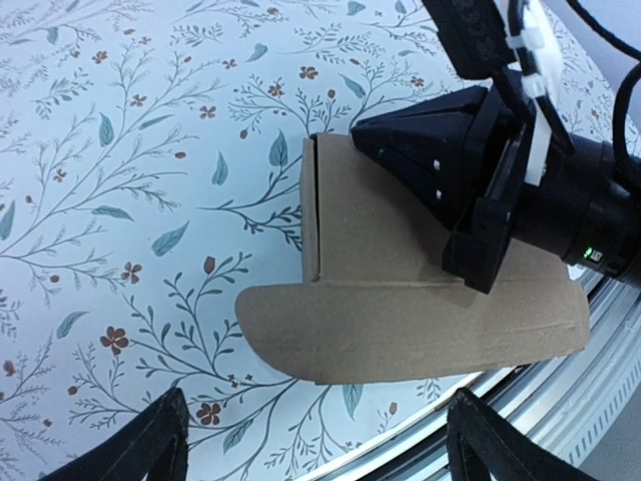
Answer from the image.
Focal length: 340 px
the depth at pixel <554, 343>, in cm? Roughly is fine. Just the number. 16
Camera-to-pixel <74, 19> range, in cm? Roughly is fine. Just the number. 25
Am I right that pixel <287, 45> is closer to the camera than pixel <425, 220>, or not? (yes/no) No.
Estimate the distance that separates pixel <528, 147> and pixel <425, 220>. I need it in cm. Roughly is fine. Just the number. 7
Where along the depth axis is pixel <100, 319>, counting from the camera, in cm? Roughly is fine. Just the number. 19
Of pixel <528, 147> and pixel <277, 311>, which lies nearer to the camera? pixel <528, 147>
